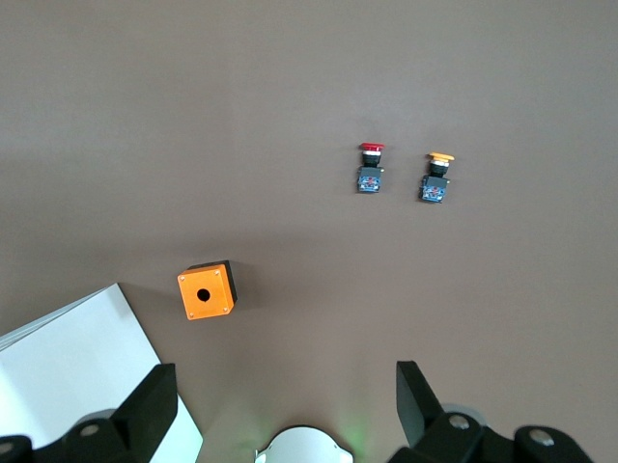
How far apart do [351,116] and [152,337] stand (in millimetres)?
533

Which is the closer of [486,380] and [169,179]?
[169,179]

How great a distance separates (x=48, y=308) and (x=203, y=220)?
34.0 centimetres

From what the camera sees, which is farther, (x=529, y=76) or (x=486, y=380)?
(x=486, y=380)

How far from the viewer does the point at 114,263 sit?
0.67m

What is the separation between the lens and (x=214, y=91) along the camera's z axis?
608mm

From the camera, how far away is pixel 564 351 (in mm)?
673

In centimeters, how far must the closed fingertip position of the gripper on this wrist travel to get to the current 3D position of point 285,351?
55.0

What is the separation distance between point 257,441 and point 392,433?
0.863ft

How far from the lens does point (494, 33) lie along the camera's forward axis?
0.58 m

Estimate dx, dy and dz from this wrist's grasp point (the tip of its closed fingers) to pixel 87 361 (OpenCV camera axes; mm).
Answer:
(-305, 122, 359)

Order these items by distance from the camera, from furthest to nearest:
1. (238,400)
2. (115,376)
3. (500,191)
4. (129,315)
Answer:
(238,400) > (129,315) > (500,191) > (115,376)

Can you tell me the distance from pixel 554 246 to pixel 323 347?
1.446 ft

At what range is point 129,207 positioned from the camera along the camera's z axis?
0.65m

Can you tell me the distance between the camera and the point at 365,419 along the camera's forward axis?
0.71 metres

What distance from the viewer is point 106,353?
0.57m

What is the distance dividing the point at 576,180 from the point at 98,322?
0.81 meters

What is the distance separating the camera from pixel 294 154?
624 mm

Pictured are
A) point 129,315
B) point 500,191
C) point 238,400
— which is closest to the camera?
point 500,191

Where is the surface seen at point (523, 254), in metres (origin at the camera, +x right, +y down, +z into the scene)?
(0.368, 0.037, 0.642)

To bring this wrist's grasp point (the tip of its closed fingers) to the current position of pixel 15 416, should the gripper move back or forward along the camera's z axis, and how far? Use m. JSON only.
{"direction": "forward", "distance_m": 0.236}

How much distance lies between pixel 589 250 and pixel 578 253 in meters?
0.02

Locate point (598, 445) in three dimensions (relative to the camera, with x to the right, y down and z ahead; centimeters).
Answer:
(54.5, 40.3, 70.6)

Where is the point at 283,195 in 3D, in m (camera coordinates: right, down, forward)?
(-0.047, -0.064, 0.637)

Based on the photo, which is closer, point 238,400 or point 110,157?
point 110,157

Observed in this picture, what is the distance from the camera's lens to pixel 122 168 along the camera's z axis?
2.085 feet

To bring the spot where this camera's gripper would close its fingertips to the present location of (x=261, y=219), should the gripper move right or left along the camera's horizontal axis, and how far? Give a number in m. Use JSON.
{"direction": "left", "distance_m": 0.075}
